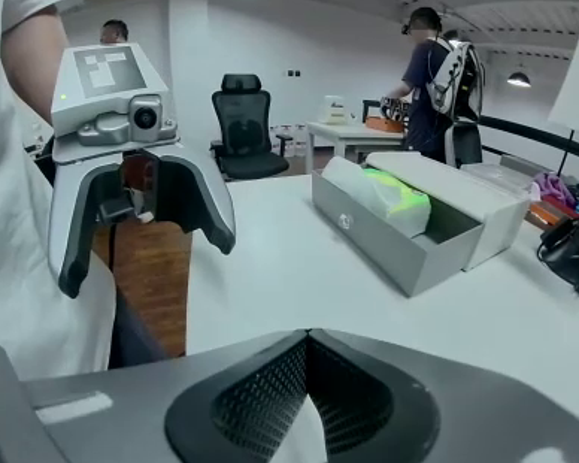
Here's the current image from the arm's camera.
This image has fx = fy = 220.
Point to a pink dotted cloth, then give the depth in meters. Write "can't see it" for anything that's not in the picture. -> can't see it
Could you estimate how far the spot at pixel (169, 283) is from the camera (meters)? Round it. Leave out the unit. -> 1.31
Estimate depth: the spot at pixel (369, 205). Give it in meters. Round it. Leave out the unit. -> 0.25
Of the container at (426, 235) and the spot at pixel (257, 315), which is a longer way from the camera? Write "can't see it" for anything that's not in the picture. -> container at (426, 235)
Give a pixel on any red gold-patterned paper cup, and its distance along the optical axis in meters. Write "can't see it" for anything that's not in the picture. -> can't see it
